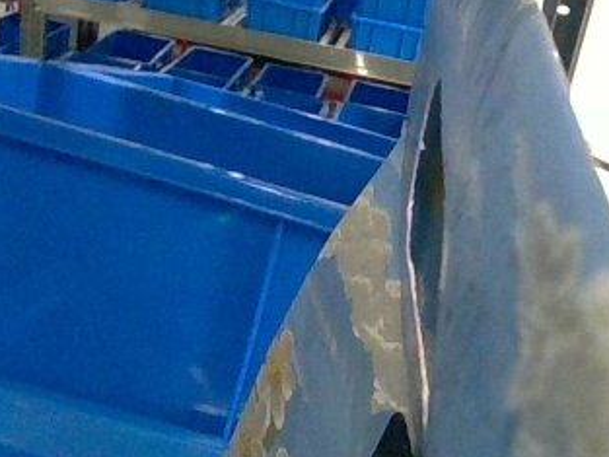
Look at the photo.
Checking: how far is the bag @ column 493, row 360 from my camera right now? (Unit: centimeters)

7.5 cm

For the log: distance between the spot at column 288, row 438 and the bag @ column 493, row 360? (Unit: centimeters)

7.6 cm

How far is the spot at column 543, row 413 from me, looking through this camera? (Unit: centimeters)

6.3 cm

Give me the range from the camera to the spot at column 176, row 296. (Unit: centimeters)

41.9 cm

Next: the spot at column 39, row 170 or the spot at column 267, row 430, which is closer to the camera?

the spot at column 267, row 430

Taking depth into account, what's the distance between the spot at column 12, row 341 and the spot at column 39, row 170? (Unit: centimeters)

10.0 cm

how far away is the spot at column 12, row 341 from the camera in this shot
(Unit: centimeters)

44.1 cm

